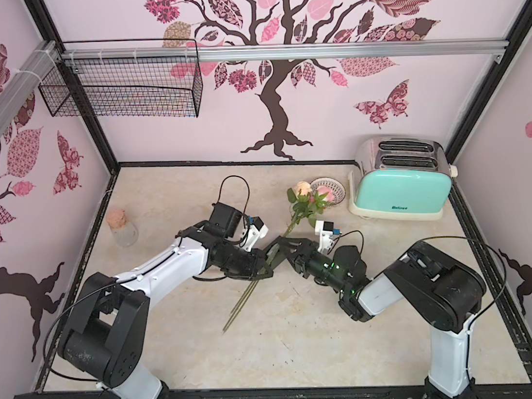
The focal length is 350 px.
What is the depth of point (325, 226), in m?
0.884
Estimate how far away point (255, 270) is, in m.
0.761
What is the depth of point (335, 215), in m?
1.092
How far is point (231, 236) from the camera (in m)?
0.750
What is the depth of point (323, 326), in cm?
87.7
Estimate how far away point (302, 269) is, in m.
0.835
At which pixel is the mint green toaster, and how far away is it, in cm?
(393, 184), 100.6 cm
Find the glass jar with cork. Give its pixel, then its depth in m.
(125, 233), 0.988 m
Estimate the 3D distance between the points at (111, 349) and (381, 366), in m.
0.633
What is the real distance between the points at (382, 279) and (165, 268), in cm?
38.3
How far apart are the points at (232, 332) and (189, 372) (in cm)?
13.1
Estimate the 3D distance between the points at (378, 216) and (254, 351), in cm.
53.8
